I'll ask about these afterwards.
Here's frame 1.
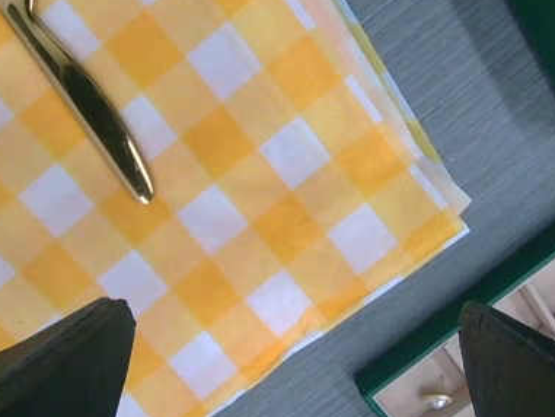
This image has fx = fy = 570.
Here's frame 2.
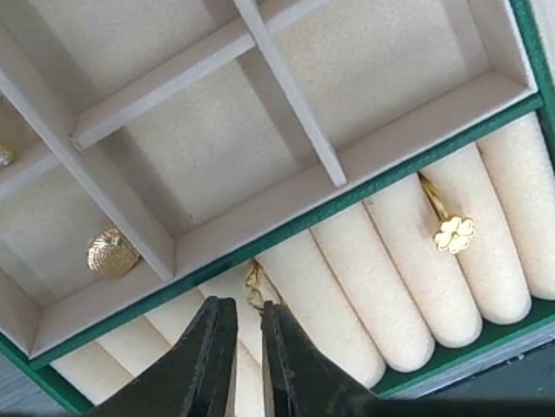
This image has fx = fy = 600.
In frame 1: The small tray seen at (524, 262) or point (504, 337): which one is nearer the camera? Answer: point (504, 337)
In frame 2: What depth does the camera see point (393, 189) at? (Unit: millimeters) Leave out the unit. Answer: 146
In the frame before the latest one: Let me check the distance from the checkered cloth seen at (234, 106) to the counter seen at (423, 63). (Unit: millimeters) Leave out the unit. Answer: 93
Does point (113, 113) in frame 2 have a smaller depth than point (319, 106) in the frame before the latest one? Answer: yes
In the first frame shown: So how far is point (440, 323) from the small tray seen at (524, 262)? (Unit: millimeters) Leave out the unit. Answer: 53
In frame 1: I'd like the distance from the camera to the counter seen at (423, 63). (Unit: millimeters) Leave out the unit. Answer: 276
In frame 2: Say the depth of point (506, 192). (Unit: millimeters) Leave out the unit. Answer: 152
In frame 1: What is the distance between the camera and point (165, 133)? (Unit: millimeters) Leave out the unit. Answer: 269
